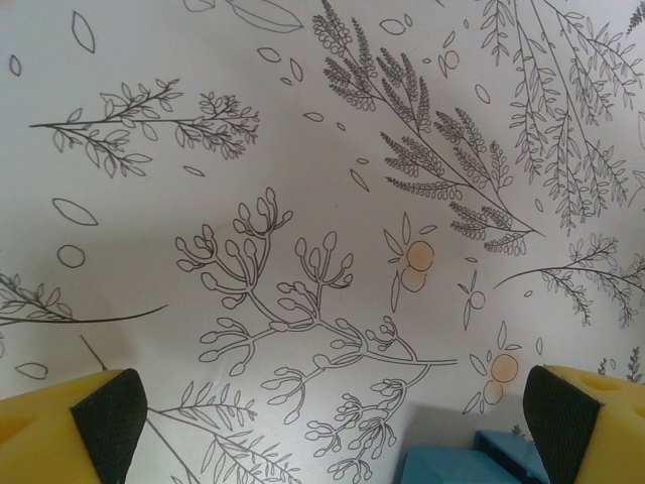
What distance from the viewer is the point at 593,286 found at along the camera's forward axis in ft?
0.526

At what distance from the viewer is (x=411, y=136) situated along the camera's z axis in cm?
13.0

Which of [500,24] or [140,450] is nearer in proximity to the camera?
[140,450]

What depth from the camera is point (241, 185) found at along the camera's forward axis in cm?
11.3

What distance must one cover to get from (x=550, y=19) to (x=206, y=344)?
0.167m

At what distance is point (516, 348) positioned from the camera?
149 mm

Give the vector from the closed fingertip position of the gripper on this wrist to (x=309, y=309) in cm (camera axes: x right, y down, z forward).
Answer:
(-0.7, -1.4, 2.8)

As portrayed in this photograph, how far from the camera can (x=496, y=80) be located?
0.457ft

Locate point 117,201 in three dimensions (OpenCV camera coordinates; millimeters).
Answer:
(-55, -11, 103)

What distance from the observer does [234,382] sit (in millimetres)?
116

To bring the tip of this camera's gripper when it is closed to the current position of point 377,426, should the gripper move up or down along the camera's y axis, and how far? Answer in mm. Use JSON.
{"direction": "down", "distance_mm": 28}

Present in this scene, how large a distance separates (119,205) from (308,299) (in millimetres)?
60

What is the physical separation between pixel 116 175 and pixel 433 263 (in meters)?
0.101

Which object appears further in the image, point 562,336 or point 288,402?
point 562,336

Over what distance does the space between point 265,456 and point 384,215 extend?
8.4 centimetres

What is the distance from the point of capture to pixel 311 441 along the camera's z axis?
125 millimetres

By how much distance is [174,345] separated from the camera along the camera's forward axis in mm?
110

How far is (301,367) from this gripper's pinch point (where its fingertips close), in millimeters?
30

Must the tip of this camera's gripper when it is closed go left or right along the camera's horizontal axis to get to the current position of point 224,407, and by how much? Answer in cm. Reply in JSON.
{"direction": "left", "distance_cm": 3.2}

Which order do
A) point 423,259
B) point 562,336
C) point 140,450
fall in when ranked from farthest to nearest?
point 562,336 > point 423,259 > point 140,450

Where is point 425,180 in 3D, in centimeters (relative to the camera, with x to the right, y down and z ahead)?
(3.4, -2.1, 13.2)

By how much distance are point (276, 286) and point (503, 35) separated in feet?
0.391

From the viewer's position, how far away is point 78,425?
2.81 inches

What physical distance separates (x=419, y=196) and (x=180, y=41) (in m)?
0.085

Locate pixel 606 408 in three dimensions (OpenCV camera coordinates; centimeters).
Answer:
(4.9, 2.9, 6.8)

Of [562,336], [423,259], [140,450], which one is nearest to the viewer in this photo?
[140,450]

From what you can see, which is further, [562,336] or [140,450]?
[562,336]
